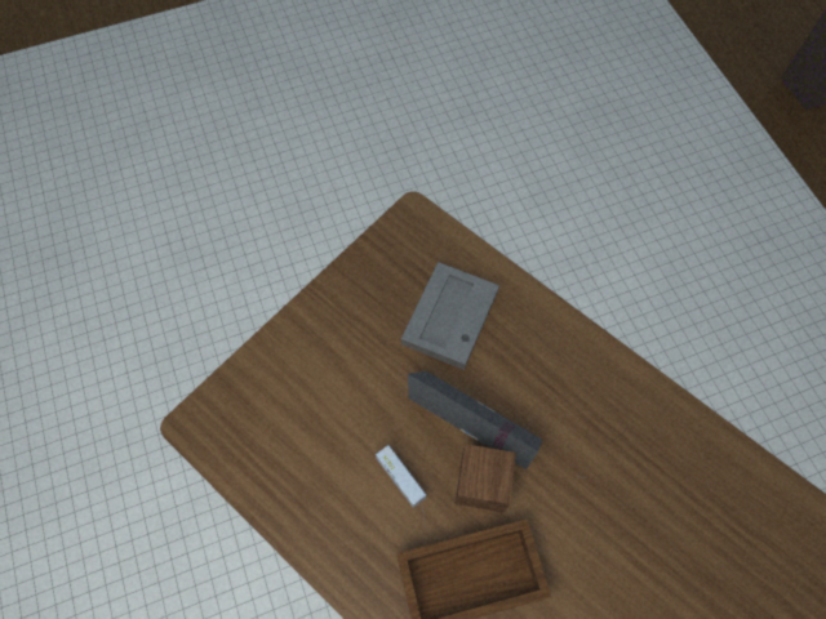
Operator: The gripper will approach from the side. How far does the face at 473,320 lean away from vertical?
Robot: 90 degrees
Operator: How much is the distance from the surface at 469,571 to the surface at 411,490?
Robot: 0.075 meters
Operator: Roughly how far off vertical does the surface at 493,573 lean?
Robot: 90 degrees
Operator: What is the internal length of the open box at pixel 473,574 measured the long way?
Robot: 0.089 meters
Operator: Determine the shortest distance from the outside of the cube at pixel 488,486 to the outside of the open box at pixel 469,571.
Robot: 0.012 meters
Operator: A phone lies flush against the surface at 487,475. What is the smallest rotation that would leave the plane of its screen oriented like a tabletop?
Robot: 0 degrees
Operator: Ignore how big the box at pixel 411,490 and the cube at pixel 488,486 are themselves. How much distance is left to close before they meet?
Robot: 0.024 meters
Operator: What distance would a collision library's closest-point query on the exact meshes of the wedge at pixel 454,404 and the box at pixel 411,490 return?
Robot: 0.046 meters
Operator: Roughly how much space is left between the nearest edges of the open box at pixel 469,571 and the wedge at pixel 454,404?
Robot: 0.043 meters
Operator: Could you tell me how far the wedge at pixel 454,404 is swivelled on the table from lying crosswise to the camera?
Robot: 32 degrees
